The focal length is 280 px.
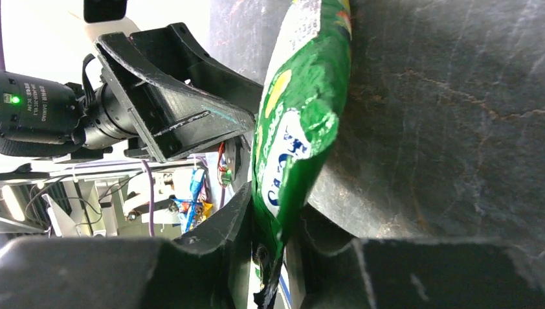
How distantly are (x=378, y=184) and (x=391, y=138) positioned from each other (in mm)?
24

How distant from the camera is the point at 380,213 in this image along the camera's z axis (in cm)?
13.6

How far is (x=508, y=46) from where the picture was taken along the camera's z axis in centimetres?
8.0

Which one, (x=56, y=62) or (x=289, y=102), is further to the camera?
(x=56, y=62)

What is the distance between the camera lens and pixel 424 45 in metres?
0.106

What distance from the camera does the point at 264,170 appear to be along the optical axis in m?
0.089

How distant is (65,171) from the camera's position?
0.701 metres

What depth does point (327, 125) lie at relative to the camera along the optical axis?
74 millimetres

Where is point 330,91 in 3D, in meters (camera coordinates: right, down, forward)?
(0.016, -0.018, 0.079)

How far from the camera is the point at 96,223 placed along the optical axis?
81.5cm

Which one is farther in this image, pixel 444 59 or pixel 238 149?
pixel 238 149

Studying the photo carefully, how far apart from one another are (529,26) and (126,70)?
0.220m

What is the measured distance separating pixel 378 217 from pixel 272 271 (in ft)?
0.217

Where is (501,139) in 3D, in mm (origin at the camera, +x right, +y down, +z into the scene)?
(69, -4, 83)

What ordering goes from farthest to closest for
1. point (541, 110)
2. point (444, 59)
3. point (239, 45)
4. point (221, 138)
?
1. point (239, 45)
2. point (221, 138)
3. point (444, 59)
4. point (541, 110)

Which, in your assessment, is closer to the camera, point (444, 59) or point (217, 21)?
point (444, 59)

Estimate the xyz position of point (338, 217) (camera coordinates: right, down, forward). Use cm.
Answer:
(4.1, 3.9, 17.3)

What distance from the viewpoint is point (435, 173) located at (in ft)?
0.346

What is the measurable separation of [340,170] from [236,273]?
11.0cm

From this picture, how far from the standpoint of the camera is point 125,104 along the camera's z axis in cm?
21.0

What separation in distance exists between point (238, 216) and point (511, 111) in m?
0.088

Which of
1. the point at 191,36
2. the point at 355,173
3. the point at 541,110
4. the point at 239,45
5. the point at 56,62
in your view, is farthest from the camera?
the point at 56,62

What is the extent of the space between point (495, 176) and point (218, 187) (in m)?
0.626
